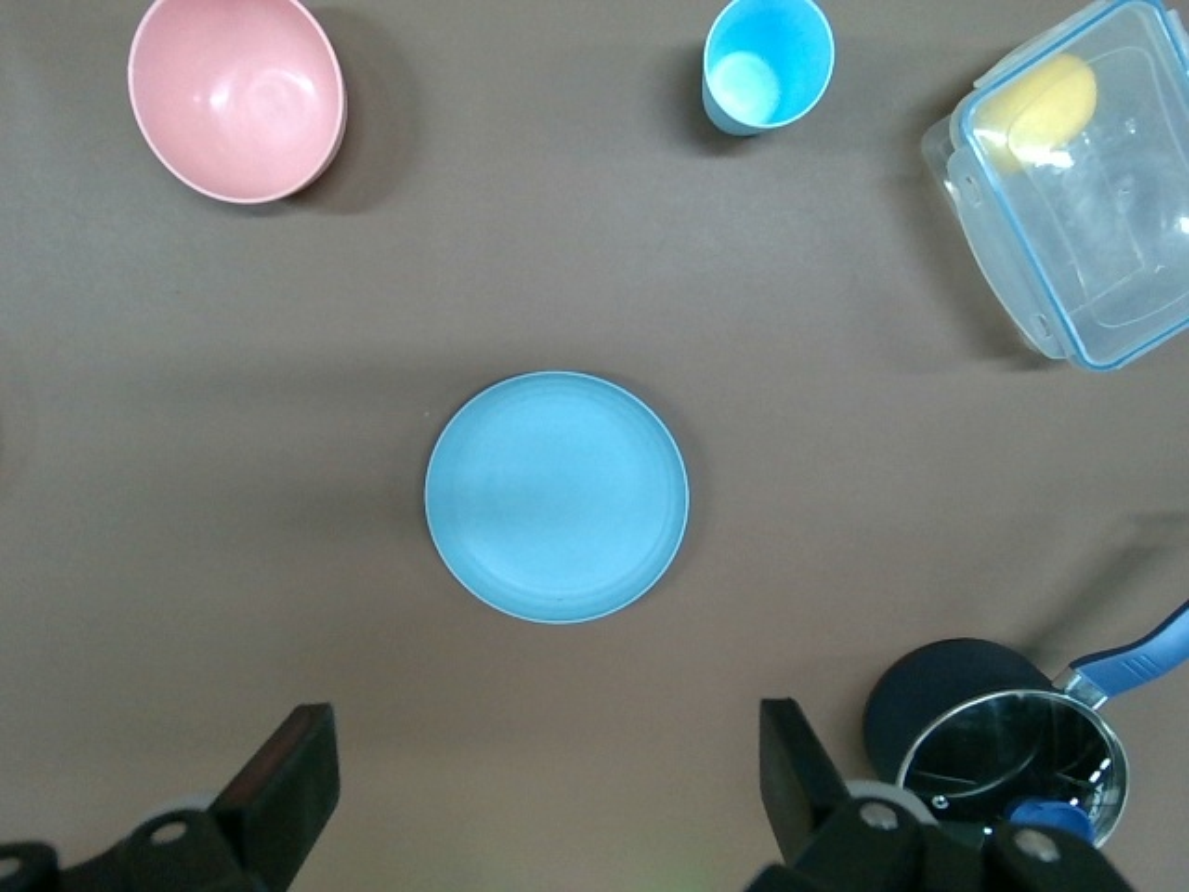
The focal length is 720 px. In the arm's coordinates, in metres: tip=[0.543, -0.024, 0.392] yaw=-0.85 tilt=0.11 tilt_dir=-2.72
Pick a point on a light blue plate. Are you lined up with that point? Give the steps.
Light blue plate: pixel (556, 497)
Where the gripper would land: (595, 415)
Error right in the image ~ -0.031 m
Error up in the image ~ -0.063 m
Image right, in the arm's axes = (cos(yaw), sin(yaw)) = (cos(-0.85), sin(-0.85)) = (0.660, -0.751)
Image up, in the arm's axes = (-sin(yaw), cos(yaw)) = (0.751, 0.660)
Move = error right * image right + error up * image up = -0.031 * (0.660, -0.751) + (-0.063) * (0.751, 0.660) = (-0.068, -0.018) m
New position = tip + move = (0.543, -0.024) + (-0.068, -0.018) = (0.475, -0.042) m
Length of the move = sqrt((-0.068)**2 + (-0.018)**2) = 0.070 m
Lined up (within 0.02 m)? 0.070 >= 0.02, so no
